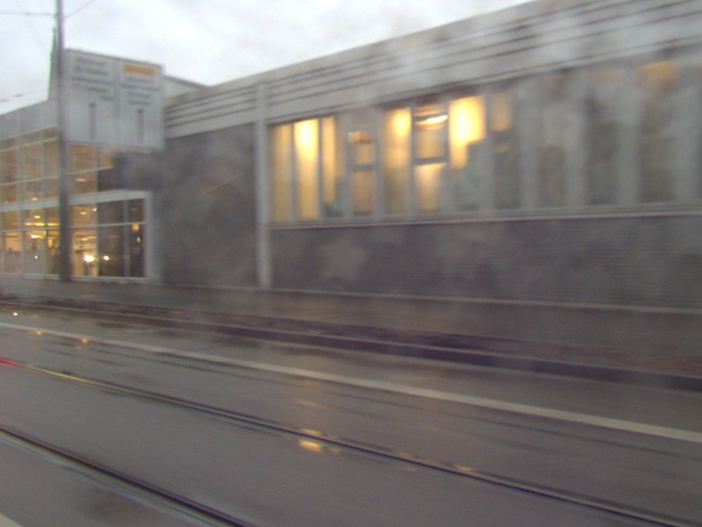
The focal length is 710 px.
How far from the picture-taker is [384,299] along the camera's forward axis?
16.8m

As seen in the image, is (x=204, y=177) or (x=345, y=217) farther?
(x=204, y=177)

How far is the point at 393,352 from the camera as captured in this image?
950cm

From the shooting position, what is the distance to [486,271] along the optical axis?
14.8 meters

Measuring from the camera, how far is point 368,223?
17065 mm

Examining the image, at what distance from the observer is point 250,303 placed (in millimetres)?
17302

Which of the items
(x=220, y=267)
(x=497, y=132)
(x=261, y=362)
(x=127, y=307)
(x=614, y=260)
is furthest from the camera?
(x=220, y=267)

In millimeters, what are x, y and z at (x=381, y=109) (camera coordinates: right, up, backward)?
(726, 3521, -16752)

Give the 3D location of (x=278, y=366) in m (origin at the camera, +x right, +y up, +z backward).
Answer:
(-1.93, -2.68, -19.37)

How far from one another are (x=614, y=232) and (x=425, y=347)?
4896 millimetres

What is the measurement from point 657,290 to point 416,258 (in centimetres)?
546

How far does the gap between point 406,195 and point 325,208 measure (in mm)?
2645

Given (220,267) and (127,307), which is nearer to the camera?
(127,307)

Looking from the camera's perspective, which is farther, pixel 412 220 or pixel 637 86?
pixel 412 220

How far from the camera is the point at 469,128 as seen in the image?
595 inches

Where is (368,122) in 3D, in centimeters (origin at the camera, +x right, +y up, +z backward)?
(45, 350, -1822)

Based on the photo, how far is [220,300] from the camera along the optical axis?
18473 millimetres

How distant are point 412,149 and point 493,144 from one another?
2.15 m

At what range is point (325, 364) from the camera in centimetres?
1816

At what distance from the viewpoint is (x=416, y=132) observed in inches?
632

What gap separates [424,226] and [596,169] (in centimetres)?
416

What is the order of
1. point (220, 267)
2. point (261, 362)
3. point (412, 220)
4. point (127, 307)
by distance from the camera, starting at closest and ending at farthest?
point (412, 220) → point (127, 307) → point (261, 362) → point (220, 267)

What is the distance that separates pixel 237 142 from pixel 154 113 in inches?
130
